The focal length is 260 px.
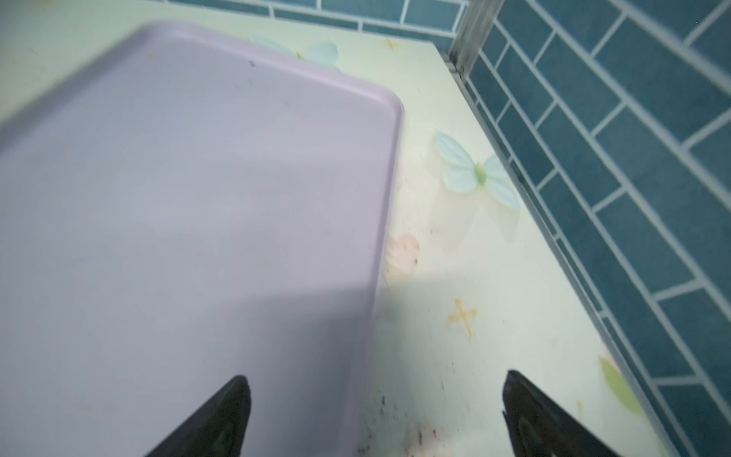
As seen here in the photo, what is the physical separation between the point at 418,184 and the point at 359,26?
29.1cm

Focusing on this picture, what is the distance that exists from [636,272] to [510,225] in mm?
126

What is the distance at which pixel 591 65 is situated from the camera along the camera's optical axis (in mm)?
272

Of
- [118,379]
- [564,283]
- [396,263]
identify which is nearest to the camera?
[118,379]

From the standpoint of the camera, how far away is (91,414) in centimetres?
12.3

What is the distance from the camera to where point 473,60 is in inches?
17.13

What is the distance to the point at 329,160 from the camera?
0.235 metres

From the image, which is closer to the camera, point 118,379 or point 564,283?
point 118,379

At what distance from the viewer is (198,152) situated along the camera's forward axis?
207 millimetres

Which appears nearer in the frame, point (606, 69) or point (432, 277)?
point (432, 277)

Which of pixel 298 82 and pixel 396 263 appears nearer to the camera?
pixel 396 263

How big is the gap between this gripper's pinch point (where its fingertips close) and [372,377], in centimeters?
7.4

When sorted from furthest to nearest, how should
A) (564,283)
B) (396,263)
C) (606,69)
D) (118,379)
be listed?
(606,69) > (564,283) > (396,263) > (118,379)

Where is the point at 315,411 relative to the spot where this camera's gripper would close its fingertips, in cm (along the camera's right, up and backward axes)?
(-3.1, -3.9, -4.9)

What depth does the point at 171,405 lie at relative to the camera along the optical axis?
0.131 m

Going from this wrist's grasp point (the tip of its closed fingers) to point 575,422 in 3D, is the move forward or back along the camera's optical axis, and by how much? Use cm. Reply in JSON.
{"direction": "back", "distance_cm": 2.4}

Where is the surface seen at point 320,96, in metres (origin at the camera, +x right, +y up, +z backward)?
(-0.055, 0.144, -0.277)

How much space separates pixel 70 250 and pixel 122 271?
3.2 centimetres

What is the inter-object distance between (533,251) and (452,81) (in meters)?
0.250

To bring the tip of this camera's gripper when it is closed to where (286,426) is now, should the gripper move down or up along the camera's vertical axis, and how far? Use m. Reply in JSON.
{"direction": "down", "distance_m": 0.043}

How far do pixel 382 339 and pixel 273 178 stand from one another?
5.73 inches

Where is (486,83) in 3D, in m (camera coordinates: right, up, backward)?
(0.186, 0.236, -0.417)

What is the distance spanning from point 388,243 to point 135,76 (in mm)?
267

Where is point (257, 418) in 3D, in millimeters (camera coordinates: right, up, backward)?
(-61, -89, -136)

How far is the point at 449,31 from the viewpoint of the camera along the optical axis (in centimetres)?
42.0

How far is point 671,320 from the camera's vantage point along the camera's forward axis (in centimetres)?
22.6

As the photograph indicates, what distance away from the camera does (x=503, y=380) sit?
18.0 cm
